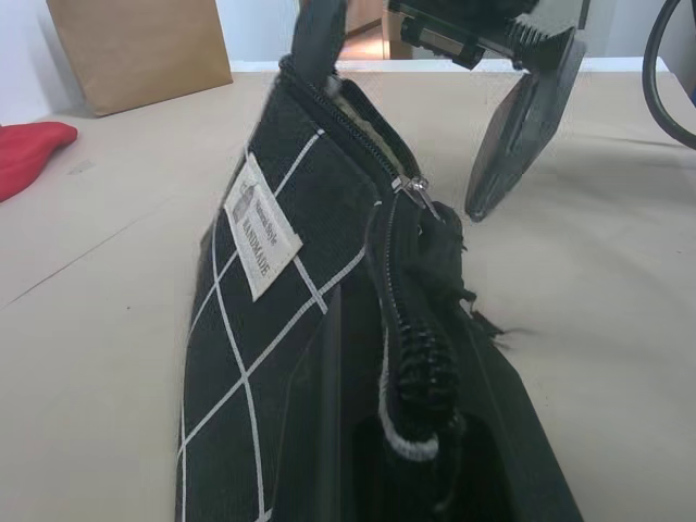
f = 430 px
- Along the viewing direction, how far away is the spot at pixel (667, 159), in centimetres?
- 30.4 cm
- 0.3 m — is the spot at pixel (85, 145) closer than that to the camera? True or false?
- false
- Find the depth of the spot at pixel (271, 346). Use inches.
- 4.9 in
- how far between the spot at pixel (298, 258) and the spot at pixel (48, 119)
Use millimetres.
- 672 mm
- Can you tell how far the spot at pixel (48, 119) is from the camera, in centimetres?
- 60.8 cm
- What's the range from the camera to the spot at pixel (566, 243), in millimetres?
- 234 mm
